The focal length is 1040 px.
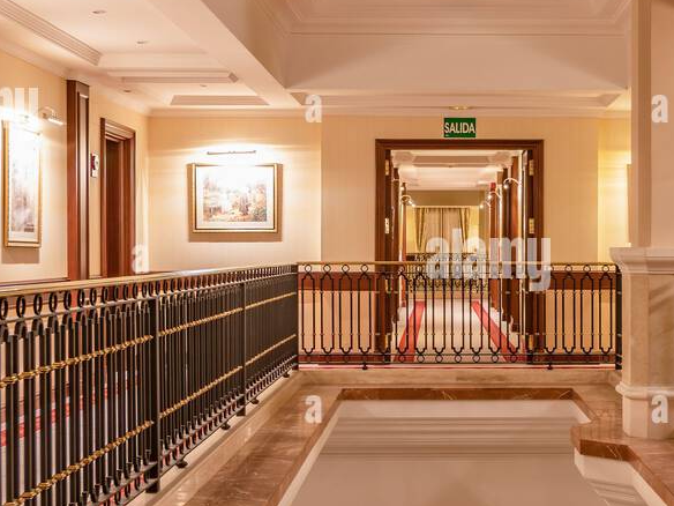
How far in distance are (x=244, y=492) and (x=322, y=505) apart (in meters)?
4.30

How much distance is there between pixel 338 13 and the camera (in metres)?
10.5

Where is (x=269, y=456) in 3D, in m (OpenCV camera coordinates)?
(-0.43, 1.32, 6.84)

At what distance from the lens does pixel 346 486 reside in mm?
10024

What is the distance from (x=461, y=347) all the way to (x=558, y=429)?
9.59ft

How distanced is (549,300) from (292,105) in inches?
150

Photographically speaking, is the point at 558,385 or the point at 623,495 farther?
the point at 558,385

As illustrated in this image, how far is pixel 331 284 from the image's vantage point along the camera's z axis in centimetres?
1099

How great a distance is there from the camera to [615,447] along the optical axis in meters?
6.86

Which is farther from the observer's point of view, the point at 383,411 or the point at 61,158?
the point at 61,158

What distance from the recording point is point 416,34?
1046cm

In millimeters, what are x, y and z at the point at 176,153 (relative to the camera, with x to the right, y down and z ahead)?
(-2007, -1255, 13821)

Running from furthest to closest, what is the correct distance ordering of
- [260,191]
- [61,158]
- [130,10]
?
[260,191]
[61,158]
[130,10]

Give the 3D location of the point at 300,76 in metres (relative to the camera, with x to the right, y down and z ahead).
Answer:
(-0.34, -1.76, 10.77)

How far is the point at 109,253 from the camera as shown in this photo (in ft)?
42.3

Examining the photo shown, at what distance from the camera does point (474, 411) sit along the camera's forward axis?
9.52m

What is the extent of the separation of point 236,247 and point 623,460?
25.5ft

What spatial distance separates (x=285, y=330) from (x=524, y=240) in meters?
3.83

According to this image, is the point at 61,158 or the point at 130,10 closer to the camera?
the point at 130,10

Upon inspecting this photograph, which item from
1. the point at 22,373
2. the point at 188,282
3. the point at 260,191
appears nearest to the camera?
the point at 22,373

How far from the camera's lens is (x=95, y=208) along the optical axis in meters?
12.2

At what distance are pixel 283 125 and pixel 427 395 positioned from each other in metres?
5.17

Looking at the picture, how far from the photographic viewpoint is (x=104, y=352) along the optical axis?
189 inches
